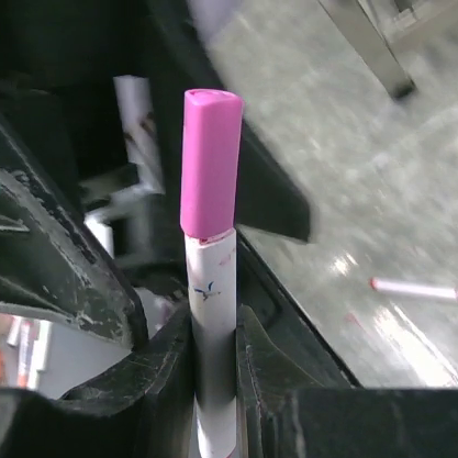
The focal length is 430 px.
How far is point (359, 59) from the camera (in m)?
0.435
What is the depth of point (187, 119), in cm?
9.2
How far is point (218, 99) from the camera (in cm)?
8.8
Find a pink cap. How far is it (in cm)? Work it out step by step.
Position in the image: (212, 110)
Opposite edges: (208, 237), (214, 90)
Size in the image = sqrt((214 - 208)^2 + (237 - 90)^2) = 147 px
Actual size ≈ 3.3 cm
Depth = focal length * actual size / size in the image = 430 * 3.3 / 147 = 9.7 cm
